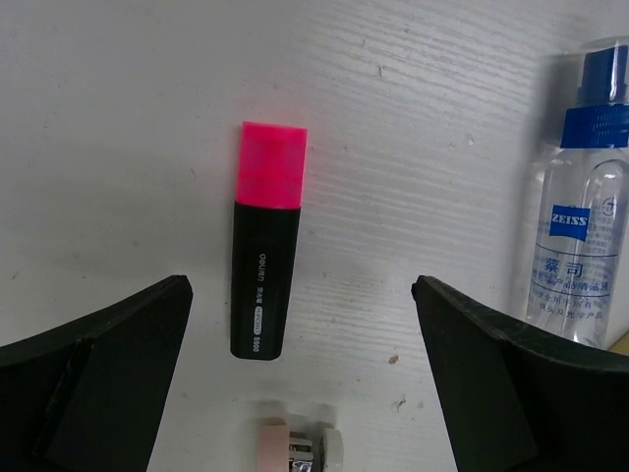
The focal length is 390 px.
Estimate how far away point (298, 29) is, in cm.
15.3
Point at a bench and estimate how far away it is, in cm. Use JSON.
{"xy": [119, 118], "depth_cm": 15.6}
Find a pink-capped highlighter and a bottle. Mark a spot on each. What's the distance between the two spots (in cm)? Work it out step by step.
Pink-capped highlighter: pixel (266, 247), depth ≈ 16.0 cm
Bottle: pixel (575, 226), depth ≈ 15.6 cm
Offset across the image ≈ 12.7 cm
Depth offset = 16.0 - 15.6 = 0.4 cm
Straight-line distance = √(offset across the image² + depth offset²) = √(12.7² + 0.4²) = 12.7 cm
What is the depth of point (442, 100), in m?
0.164
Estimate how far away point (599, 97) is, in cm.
14.9
